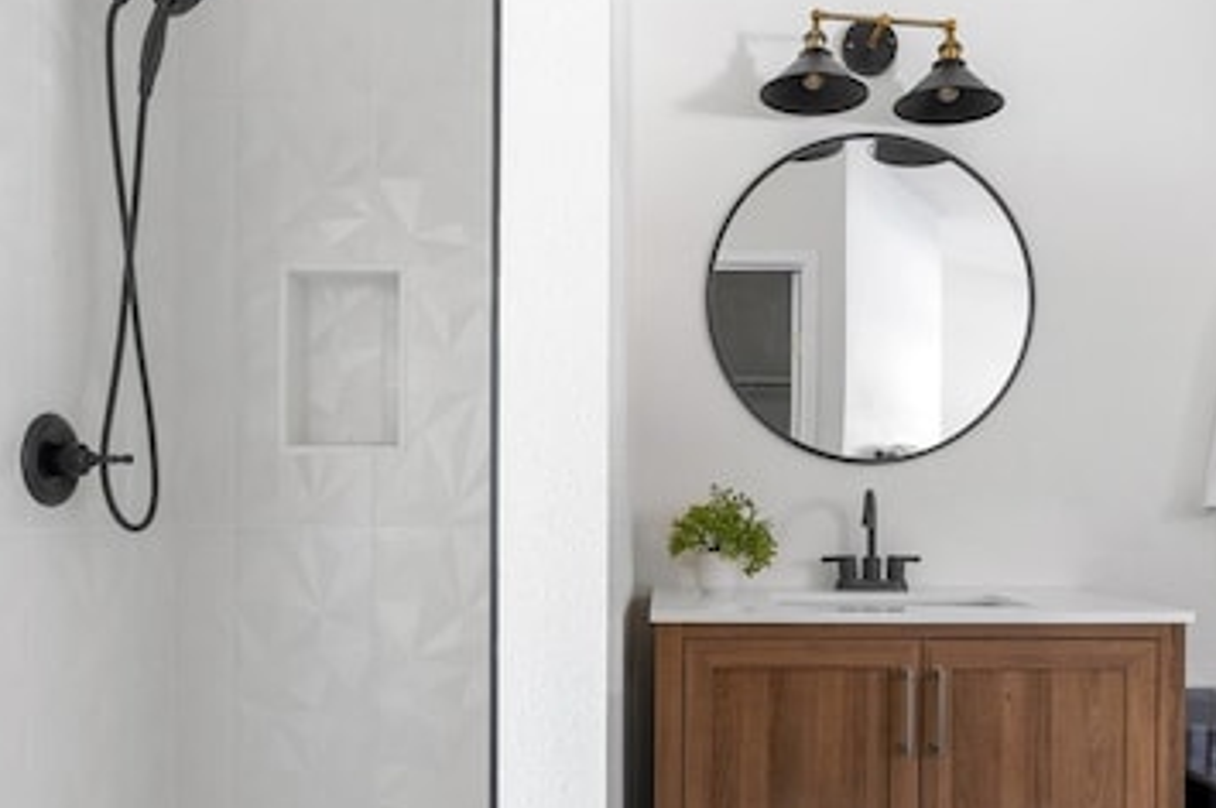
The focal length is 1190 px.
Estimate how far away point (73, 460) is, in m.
1.770
